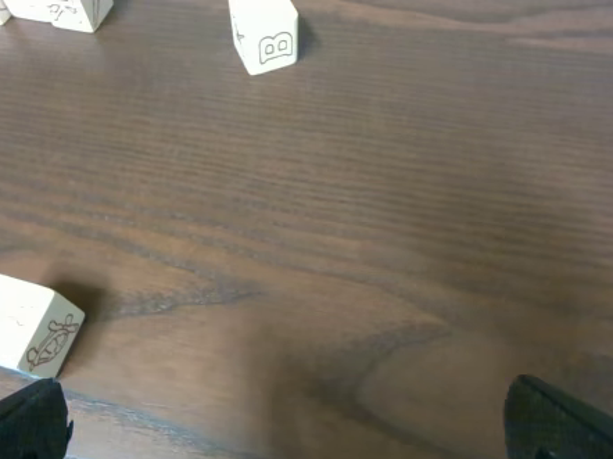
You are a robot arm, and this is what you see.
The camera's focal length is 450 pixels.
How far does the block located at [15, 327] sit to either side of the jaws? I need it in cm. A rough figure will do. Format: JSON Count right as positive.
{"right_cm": -9}
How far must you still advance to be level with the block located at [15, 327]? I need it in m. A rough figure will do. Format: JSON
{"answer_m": 0.06}
